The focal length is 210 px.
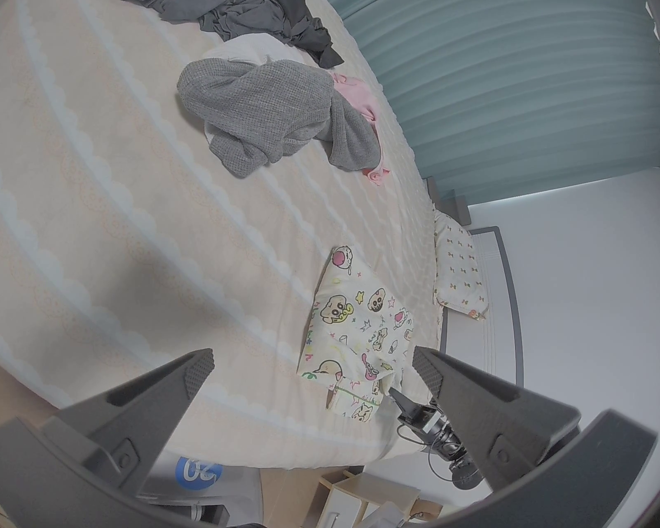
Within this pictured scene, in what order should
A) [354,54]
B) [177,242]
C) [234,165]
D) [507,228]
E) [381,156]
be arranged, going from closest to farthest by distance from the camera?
[177,242], [234,165], [381,156], [354,54], [507,228]

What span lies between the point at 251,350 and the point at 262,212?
0.513 feet

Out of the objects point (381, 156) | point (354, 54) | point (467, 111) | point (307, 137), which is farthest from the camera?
point (467, 111)

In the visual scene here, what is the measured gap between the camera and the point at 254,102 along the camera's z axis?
0.568 feet

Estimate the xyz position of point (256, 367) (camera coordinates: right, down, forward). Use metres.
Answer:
(-0.076, 0.112, 0.209)

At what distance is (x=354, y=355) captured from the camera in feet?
0.952

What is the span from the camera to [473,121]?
1.079 m

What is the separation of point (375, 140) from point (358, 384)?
17.73 inches

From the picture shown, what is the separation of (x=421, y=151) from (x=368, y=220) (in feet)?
4.249

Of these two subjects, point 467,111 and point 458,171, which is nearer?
point 467,111

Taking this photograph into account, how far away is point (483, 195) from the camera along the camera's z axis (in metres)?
1.549

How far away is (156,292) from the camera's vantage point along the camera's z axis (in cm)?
13.9

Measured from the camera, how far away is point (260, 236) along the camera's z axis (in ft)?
0.773

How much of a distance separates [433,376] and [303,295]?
215 mm

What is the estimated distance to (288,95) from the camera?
0.189 m

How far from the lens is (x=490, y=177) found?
1388 millimetres

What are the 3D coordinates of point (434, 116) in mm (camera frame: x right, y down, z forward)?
(705, -947, 1136)

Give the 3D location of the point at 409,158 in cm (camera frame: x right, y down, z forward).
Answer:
(44.0, -56.4, 104.7)

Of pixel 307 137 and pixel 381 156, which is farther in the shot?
pixel 381 156

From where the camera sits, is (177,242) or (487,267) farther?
(487,267)

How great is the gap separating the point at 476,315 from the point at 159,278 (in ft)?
4.569

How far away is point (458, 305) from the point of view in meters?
1.077

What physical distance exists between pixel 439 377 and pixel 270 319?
0.631ft
